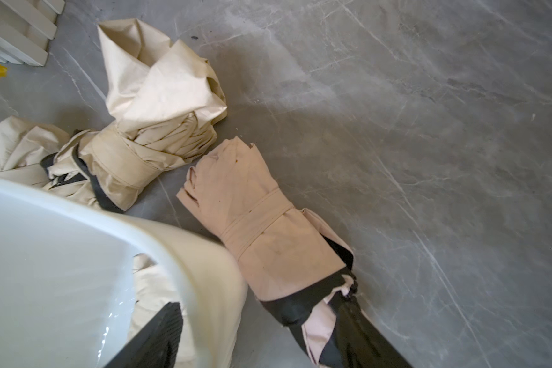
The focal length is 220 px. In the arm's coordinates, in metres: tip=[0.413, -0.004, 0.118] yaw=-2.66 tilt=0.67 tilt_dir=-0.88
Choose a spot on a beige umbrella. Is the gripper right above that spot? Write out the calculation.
Beige umbrella: pixel (290, 251)
Where the gripper would land: (268, 287)
Gap right in the picture ≈ 0.015 m
Gap up in the picture ≈ 0.022 m
Picture right, in the arm's axes = (cos(yaw), sin(yaw)) = (cos(-2.66), sin(-2.66)) = (-0.886, -0.463)
Picture up, in the arm's axes = (-sin(yaw), cos(yaw)) = (0.463, -0.886)
Move = gap right · picture right + gap up · picture up = 0.015 · (-0.886, -0.463) + 0.022 · (0.463, -0.886) = (-0.003, -0.026) m
Target = tip + move = (0.413, -0.004) + (-0.003, -0.026) = (0.410, -0.030) m
Distance to move = √((-0.003)² + (-0.026)²) = 0.026 m
Lined up (within 0.02 m)? 0.026 ≥ 0.02, so no
